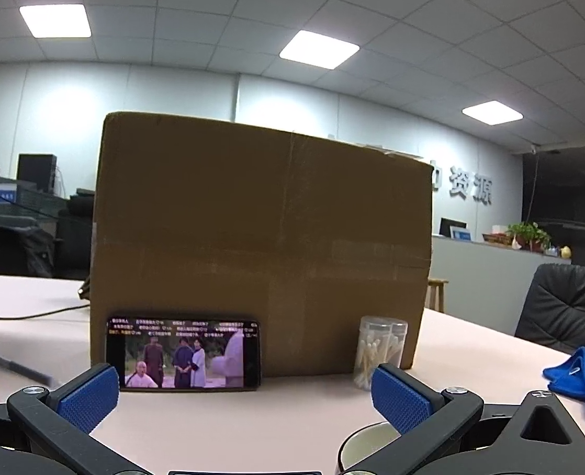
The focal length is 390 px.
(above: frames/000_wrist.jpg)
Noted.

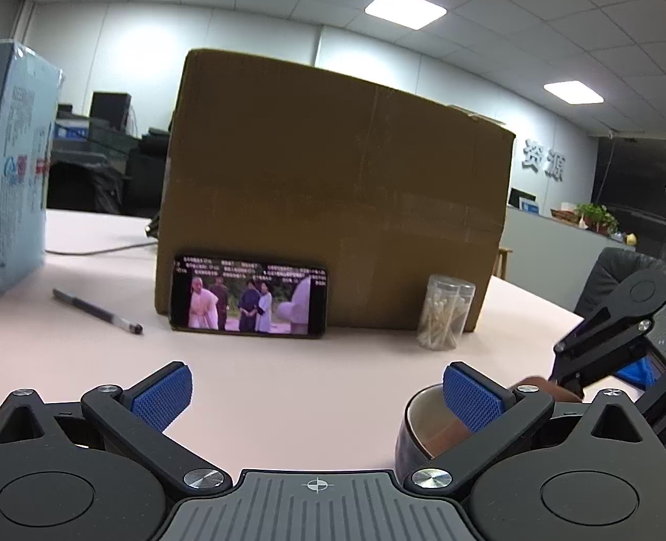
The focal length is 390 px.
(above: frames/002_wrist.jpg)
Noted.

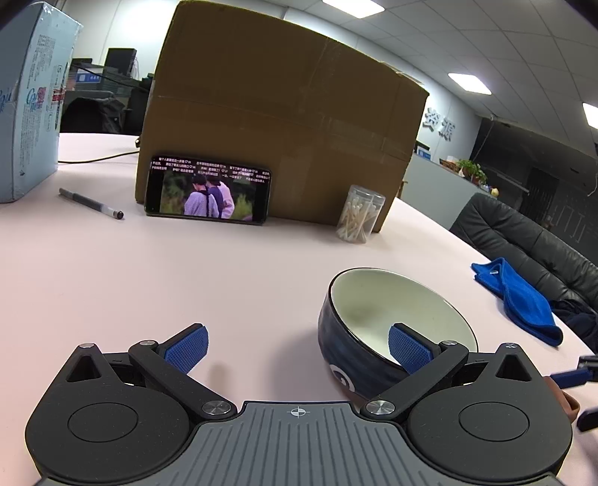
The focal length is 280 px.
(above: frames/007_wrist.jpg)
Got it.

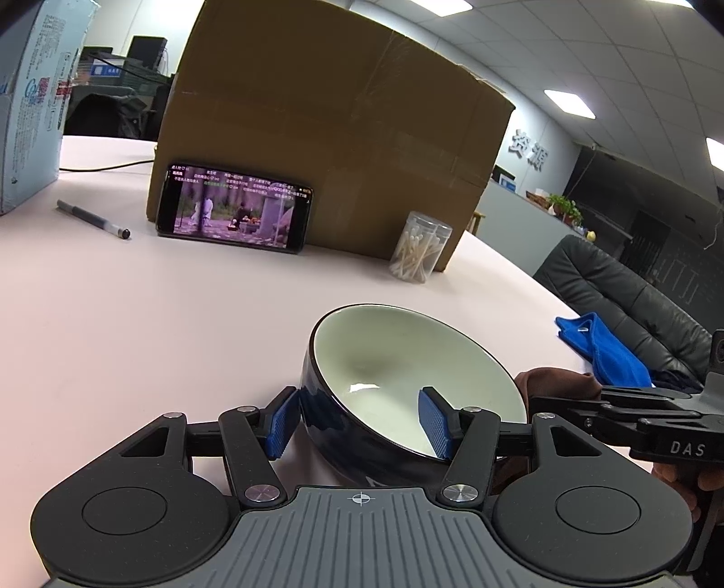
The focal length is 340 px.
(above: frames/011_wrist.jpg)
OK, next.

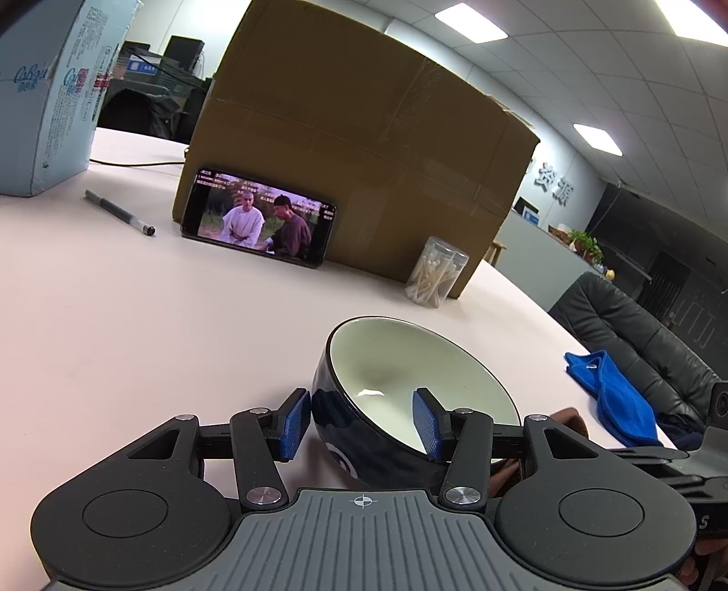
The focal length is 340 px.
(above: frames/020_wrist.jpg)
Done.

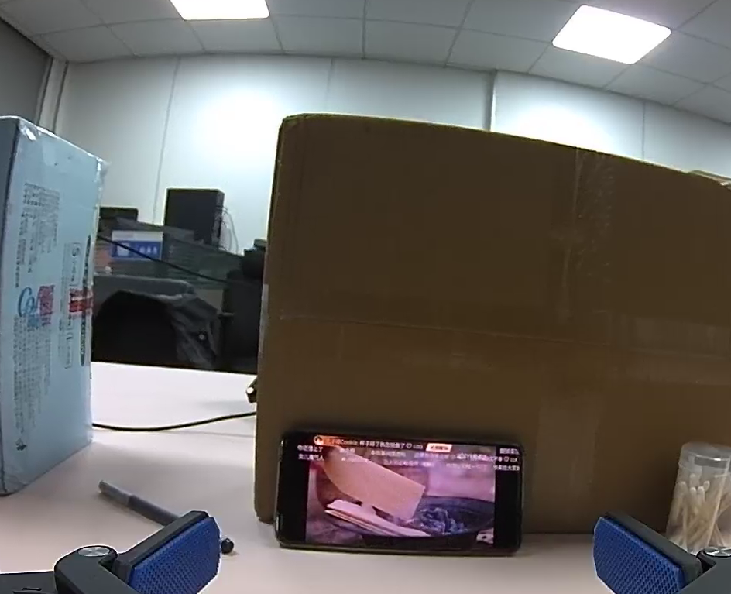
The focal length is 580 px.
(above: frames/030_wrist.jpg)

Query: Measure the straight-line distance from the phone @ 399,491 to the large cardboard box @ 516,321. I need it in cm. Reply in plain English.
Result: roughly 13.8 cm
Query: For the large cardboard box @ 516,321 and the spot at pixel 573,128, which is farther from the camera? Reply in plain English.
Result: The spot at pixel 573,128 is more distant.
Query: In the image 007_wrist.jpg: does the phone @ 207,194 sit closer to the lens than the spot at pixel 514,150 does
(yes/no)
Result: Yes
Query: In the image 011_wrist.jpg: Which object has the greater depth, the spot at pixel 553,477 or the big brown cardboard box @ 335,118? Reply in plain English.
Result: The big brown cardboard box @ 335,118 lies farther out.
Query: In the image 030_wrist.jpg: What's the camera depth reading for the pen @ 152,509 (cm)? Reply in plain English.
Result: It's roughly 37.0 cm from the lens.
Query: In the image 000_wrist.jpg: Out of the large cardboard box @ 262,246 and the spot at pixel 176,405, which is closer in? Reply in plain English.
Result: The spot at pixel 176,405 is nearer the lens.
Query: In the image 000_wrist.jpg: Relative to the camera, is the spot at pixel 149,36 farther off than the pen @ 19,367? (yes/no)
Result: Yes
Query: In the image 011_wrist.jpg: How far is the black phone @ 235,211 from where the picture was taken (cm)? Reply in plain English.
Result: I'd estimate 32.4 cm.
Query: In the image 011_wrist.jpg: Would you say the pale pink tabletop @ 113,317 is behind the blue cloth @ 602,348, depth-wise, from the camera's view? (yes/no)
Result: No
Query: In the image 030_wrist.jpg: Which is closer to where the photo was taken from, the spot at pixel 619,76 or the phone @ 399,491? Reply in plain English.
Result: The phone @ 399,491, it seems.
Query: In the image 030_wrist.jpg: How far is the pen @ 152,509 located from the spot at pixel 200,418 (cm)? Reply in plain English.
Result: They're about 30.3 cm apart.
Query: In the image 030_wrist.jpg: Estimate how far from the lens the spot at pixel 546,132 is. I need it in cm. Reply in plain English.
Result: 413.7 cm.
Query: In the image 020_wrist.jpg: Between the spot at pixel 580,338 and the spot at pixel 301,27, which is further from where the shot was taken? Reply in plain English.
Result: My answer is the spot at pixel 580,338.
